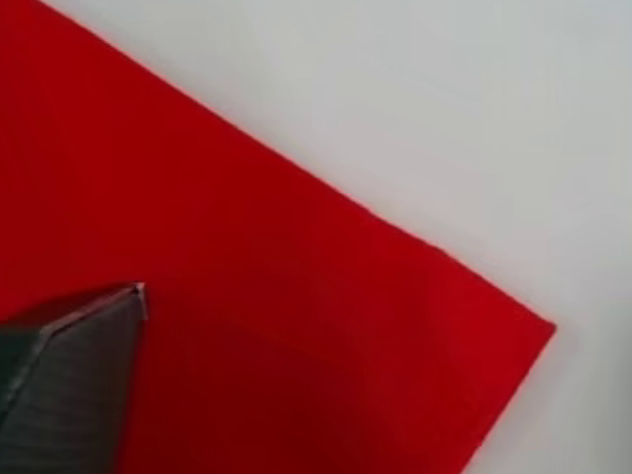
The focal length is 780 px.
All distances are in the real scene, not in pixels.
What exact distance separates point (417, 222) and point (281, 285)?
2.1cm

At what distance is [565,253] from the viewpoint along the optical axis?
10.4cm

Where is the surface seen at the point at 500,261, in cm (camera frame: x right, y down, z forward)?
(2.5, 0.3, 10.4)

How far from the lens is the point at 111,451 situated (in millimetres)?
85

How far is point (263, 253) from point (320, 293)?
1.0 centimetres

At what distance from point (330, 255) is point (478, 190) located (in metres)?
0.023

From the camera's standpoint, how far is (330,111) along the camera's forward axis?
0.377 feet

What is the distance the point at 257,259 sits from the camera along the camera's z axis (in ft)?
0.347

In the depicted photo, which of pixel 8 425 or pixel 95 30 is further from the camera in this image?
pixel 95 30

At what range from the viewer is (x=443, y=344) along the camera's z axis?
0.098 meters

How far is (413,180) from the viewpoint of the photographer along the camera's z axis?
0.358 feet

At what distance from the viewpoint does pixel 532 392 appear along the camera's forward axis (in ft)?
0.322

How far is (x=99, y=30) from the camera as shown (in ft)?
0.409

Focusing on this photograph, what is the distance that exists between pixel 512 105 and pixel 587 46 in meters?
0.016

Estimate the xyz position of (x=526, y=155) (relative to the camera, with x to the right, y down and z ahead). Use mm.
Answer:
(30, -12, 110)

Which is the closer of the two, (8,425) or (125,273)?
(8,425)

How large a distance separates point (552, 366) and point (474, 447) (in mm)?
15

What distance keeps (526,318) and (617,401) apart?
0.016 meters

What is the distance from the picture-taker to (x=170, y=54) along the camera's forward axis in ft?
0.399

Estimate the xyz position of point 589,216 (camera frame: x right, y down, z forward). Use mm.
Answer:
(38, -3, 106)
